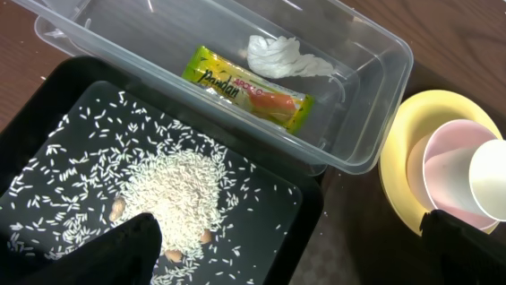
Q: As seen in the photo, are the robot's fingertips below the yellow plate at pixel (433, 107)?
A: Yes.
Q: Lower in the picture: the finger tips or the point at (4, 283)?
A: The point at (4, 283).
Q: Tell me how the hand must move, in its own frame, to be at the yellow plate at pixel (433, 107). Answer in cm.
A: Right by 18.2 cm; down by 7.0 cm; forward by 26.9 cm.
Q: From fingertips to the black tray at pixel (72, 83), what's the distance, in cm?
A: 28.2 cm.
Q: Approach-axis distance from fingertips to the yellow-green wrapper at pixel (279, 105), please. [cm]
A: 21.6 cm.
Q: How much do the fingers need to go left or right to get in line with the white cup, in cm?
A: Right by 18.2 cm.
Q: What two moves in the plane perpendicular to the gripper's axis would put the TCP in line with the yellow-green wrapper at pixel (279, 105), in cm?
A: Left by 1.0 cm; down by 4.6 cm.
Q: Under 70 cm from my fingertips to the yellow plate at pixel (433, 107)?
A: Yes.
